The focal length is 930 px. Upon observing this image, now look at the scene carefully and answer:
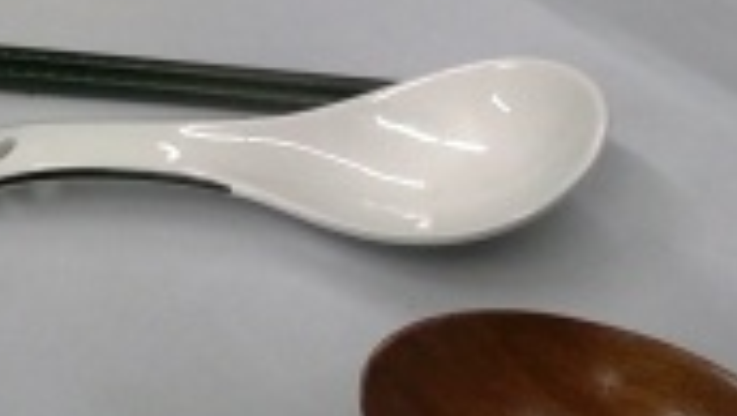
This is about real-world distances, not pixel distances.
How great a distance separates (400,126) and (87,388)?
0.239 ft

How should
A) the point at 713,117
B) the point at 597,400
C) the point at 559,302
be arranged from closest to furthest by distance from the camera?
the point at 597,400, the point at 559,302, the point at 713,117

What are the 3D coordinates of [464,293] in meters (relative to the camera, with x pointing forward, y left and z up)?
(0.165, -0.017, -0.015)

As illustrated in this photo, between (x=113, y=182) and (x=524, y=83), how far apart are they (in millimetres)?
84

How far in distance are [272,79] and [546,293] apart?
0.246 ft

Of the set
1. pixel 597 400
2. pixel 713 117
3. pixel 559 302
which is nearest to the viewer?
pixel 597 400

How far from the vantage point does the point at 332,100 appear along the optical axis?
193 mm

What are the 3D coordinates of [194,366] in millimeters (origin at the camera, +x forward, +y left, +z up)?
(159, 30, -27)

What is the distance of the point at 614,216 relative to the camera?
173 mm

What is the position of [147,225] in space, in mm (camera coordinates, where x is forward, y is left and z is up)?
(180, 43, -3)

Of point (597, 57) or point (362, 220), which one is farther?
point (597, 57)

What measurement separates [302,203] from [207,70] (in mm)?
52

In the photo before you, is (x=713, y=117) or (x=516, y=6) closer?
(x=713, y=117)

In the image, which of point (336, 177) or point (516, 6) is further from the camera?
point (516, 6)

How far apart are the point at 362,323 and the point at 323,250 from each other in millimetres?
17

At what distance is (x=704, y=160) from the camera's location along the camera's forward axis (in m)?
0.180

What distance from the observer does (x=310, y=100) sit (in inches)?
7.61

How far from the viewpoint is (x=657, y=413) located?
138mm

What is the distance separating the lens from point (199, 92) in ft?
0.649

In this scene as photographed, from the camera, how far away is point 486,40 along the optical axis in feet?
0.677

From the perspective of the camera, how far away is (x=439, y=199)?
0.167 metres

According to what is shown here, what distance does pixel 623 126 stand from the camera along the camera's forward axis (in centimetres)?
18.7
